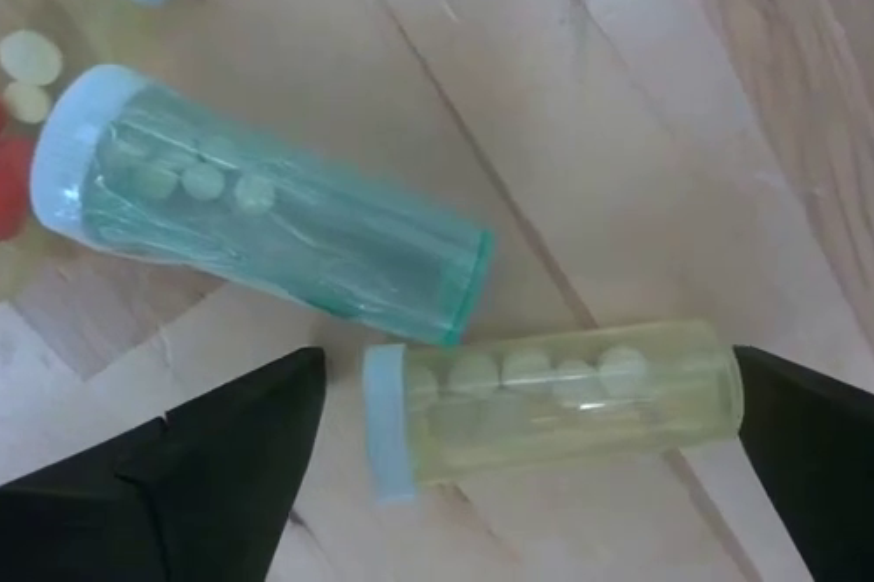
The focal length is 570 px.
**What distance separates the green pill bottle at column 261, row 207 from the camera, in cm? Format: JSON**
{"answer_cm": 8.8}

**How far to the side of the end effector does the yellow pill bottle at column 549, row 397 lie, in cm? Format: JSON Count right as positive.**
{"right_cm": 0.4}

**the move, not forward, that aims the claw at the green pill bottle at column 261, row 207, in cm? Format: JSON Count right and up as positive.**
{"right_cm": -4.3, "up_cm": 3.4}

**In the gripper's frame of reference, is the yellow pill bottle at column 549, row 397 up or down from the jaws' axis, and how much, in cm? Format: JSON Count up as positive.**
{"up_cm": -0.3}

